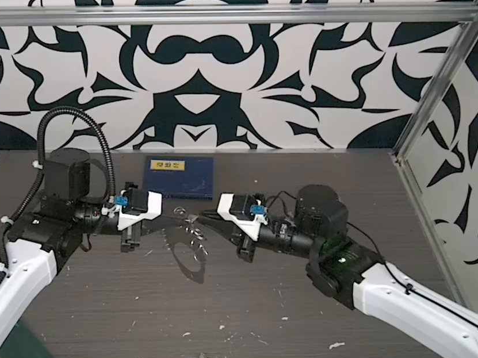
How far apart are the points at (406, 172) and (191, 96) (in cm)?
66.1
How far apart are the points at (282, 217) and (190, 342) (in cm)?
37.2
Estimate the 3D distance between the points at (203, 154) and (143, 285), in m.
0.432
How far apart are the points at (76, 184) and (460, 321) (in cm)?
50.0
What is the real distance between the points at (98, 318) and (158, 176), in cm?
40.7
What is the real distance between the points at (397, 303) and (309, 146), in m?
0.784
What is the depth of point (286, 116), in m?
1.192
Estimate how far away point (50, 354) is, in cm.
87.6
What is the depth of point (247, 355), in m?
0.878
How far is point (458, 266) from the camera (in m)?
1.046
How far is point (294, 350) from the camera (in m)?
0.881
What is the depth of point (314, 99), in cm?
114.9
